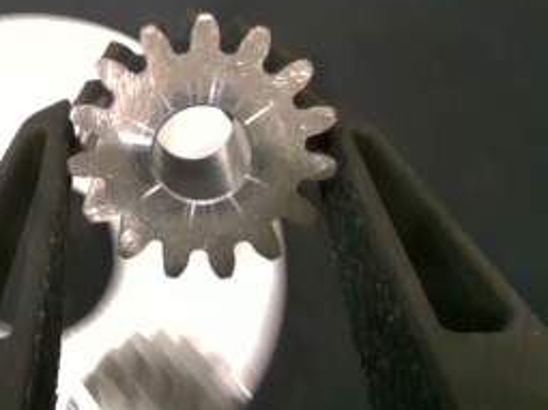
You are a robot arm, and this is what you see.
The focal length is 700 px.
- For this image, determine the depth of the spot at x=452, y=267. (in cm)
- Roughly 10 centimeters.
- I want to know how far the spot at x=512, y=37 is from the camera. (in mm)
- That's 200 millimeters.
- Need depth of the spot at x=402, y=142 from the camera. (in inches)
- That's 8 inches.
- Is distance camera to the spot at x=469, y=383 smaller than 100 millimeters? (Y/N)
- Y
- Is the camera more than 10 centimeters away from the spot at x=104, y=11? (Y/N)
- Y
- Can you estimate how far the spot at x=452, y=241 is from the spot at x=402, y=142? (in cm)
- My estimate is 11 centimeters.
